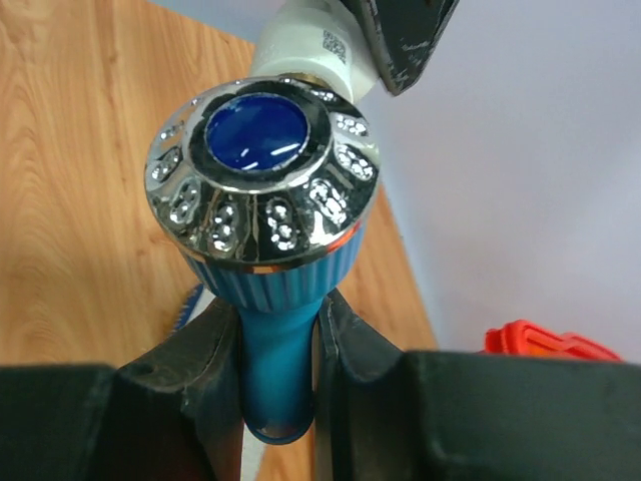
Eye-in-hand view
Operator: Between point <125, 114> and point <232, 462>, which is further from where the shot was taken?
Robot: Point <125, 114>.
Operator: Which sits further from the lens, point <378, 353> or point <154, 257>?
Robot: Point <154, 257>.
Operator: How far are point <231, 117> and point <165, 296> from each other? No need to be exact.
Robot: 340 millimeters.
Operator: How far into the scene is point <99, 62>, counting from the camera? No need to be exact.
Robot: 431 millimeters.
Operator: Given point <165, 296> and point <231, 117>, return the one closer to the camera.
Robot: Point <231, 117>.
